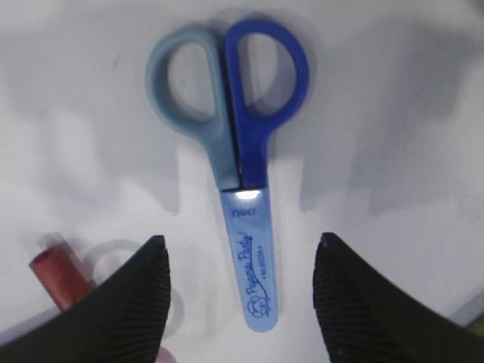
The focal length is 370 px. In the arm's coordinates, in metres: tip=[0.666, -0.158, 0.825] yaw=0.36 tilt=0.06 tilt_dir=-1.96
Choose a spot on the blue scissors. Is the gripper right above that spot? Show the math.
Blue scissors: pixel (238, 159)
Where the gripper would land: (241, 214)
Gap right in the picture ~ -0.001 m
Gap up in the picture ~ 0.021 m
Picture right, in the arm's axes = (cos(yaw), sin(yaw)) = (cos(0.36), sin(0.36)) = (0.936, 0.352)
Picture up, in the arm's axes = (-sin(yaw), cos(yaw)) = (-0.352, 0.936)
Move = gap right * picture right + gap up * picture up = -0.001 * (0.936, 0.352) + 0.021 * (-0.352, 0.936) = (-0.008, 0.019) m
New position = tip + move = (0.666, -0.158) + (-0.008, 0.019) = (0.658, -0.139) m
Distance to move = sqrt((-0.008)**2 + 0.019**2) = 0.021 m
Lined up (within 0.02 m)? 0.021 >= 0.02, so no
